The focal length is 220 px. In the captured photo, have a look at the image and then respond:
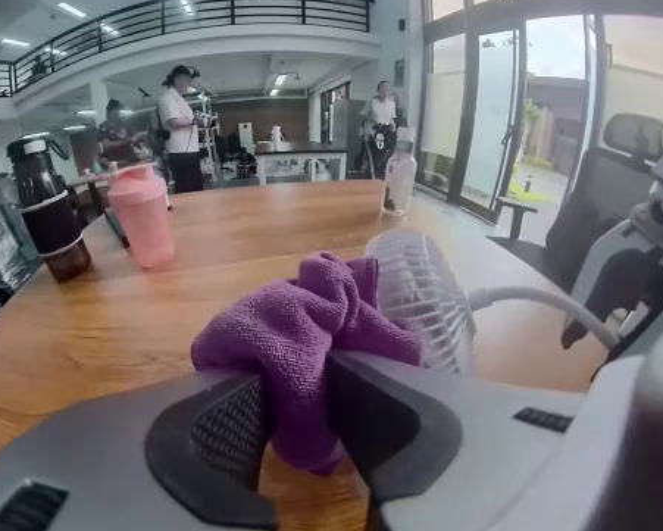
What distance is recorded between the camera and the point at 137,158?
1759mm

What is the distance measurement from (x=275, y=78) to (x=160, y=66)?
2.639m

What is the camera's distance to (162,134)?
4.715 ft

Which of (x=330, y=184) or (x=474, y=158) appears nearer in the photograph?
(x=330, y=184)

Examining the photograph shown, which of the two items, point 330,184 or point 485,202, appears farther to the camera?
point 485,202

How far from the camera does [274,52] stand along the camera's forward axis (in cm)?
272.8

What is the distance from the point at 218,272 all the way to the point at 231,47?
14.005ft

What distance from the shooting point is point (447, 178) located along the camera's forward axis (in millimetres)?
3049

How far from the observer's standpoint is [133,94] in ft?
8.393

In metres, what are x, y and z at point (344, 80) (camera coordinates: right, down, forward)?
(0.441, -4.254, 4.169)

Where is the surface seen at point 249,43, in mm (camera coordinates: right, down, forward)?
(-1210, -3596, 2411)

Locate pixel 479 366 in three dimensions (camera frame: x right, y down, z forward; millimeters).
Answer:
(160, 109, 212)

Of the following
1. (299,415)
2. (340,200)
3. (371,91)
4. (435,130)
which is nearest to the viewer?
(299,415)

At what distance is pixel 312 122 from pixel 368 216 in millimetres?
5361

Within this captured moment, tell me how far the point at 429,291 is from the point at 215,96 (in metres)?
6.138

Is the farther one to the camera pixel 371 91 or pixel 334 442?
pixel 371 91

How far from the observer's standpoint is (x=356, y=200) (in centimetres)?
61.2

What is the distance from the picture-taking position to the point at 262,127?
452.6 cm

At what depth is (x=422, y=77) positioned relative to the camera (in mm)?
2737

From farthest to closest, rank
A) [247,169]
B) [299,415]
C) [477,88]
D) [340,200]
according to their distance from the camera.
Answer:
[247,169] > [477,88] > [340,200] > [299,415]

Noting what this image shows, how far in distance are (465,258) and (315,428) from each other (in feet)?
1.311

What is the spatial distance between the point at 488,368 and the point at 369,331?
0.196 meters

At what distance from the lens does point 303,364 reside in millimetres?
88
